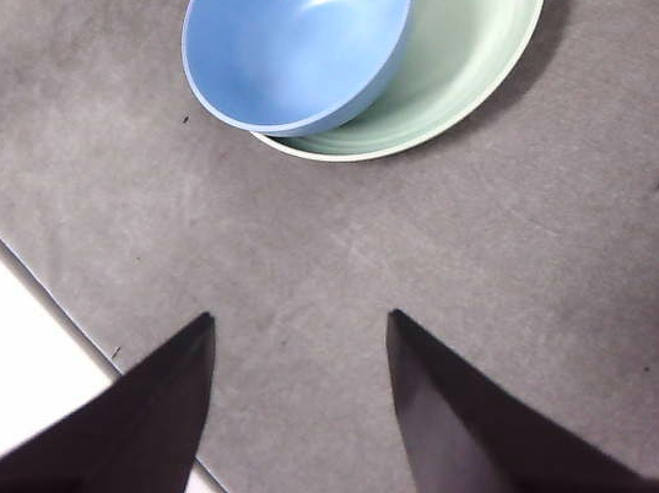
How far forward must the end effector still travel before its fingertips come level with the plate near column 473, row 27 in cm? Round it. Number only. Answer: 22
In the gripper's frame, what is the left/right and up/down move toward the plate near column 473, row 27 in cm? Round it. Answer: 10 to the right and 5 up
